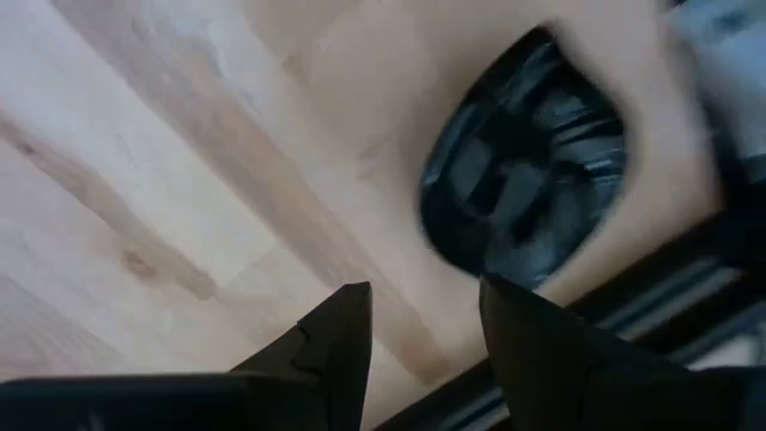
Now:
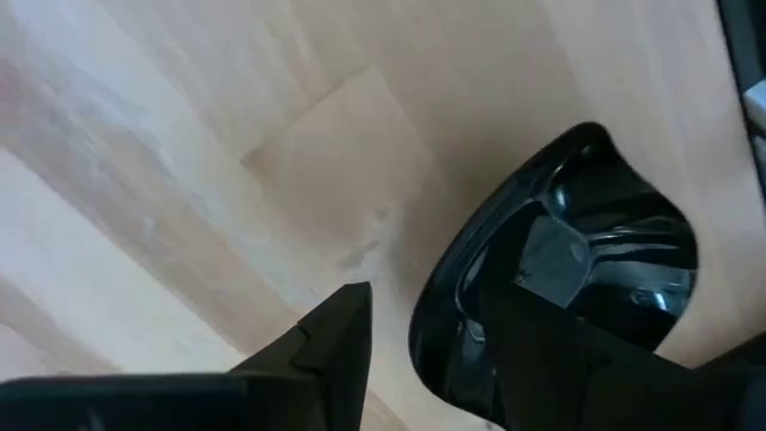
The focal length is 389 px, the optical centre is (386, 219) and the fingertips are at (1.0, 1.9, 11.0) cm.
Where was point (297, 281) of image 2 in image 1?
[322, 171]
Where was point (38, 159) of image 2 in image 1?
[123, 64]
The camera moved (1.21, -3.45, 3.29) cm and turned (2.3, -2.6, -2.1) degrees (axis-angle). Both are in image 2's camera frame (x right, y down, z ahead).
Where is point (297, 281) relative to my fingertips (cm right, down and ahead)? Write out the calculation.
In image 1: (322, 171)
Lens distortion: small
Without the rotation = (322, 171) rotated by (-2.3, 2.6, 2.1) degrees = (342, 185)
Shift in y = 185 - 281 = -96 px
Pixels from centre = 185 - 219 = -34 px
Depth = (focal length · move down - pixels from centre · move ahead) / shift = (389 · (-3.45) - (-34) · 3.29) / (-96) = (-1342.05 - (-111.86)) / (-96) = -1230.19 / (-96) = 12.8 cm
Right of the camera = (x - centre x) · depth / focal length = (297 - 386) · 12.8 / 389 = -2.9 cm
Down from the camera = (y - centre y) · depth / focal length = (281 - 219) · 12.8 / 389 = 2.0 cm
Offset = (right, down, depth) - fingertips = (-2.9, 2.0, 12.8) - (1.0, 1.9, 11.0) = (-3.9, 0.1, 1.8) cm
Between the fingers? no
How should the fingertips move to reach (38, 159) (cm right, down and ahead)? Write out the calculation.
In image 1: (123, 64)
Lens distortion: small
Without the rotation = (123, 64) rotated by (-2.3, 2.6, 2.1) degrees = (157, 77)
Shift in x = 157 - 38 = 119 px
Pixels from centre = 157 - 386 = -229 px
Depth = (focal length · move right - pixels from centre · move ahead) / shift = (389 · 1.21 - (-229) · 3.29) / 119 = (470.69 - (-753.41)) / 119 = 1224.1 / 119 = 10.3 cm
Right of the camera = (x - centre x) · depth / focal length = (38 - 386) · 10.3 / 389 = -9.2 cm
Down from the camera = (y - centre y) · depth / focal length = (159 - 219) · 10.3 / 389 = -1.6 cm
Offset = (right, down, depth) - fingertips = (-9.2, -1.6, 10.3) - (1.0, 1.9, 11.0) = (-10.2, -3.5, -0.7) cm
Between the fingers? no
